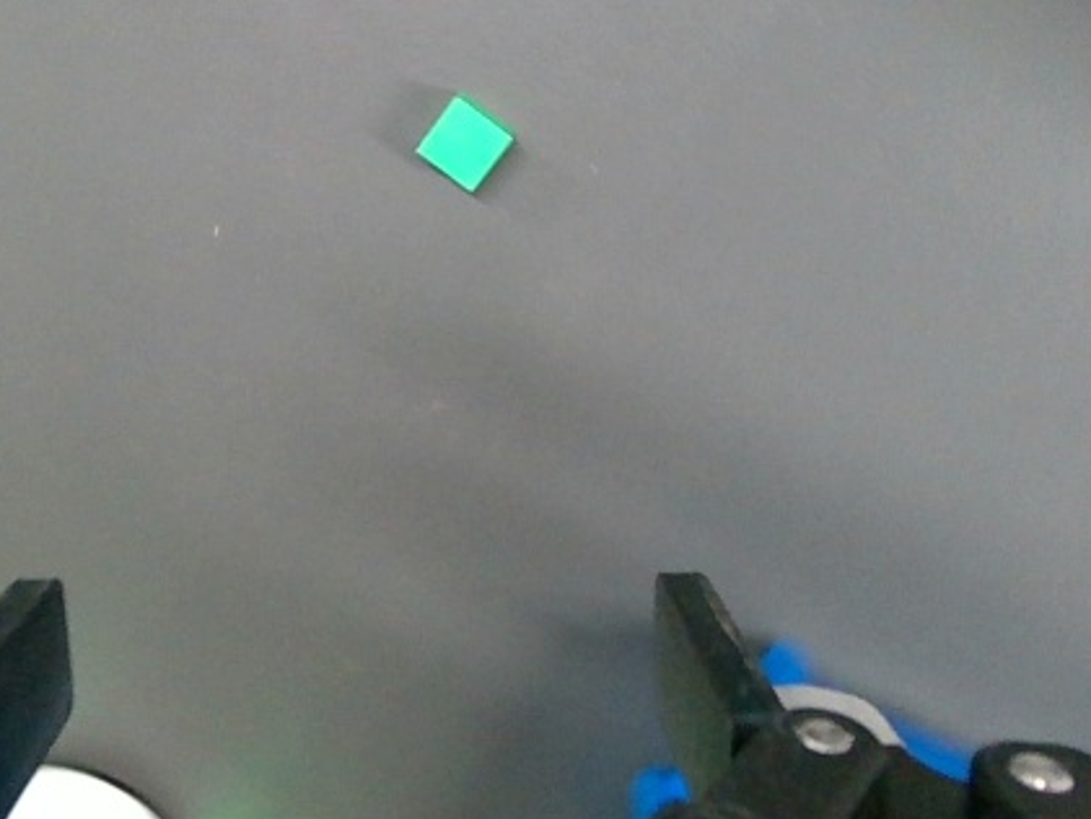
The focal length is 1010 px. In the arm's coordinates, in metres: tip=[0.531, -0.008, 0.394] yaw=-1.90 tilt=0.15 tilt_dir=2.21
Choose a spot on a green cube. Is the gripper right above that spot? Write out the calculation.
Green cube: pixel (465, 143)
Where the gripper would land: (471, 221)
Error right in the picture ≈ -0.002 m
Error up in the picture ≈ 0.046 m
Picture right, in the arm's axes = (cos(yaw), sin(yaw)) = (cos(-1.90), sin(-1.90)) = (-0.323, -0.946)
Picture up, in the arm's axes = (-sin(yaw), cos(yaw)) = (0.946, -0.323)
Move = error right × picture right + error up × picture up = -0.002 × (-0.323, -0.946) + 0.046 × (0.946, -0.323) = (0.044, -0.013) m
New position = tip + move = (0.531, -0.008) + (0.044, -0.013) = (0.575, -0.021) m
Length of the move = √(0.044² + (-0.013)²) = 0.046 m
Lined up (within 0.02 m)? 0.046 ≥ 0.02, so no
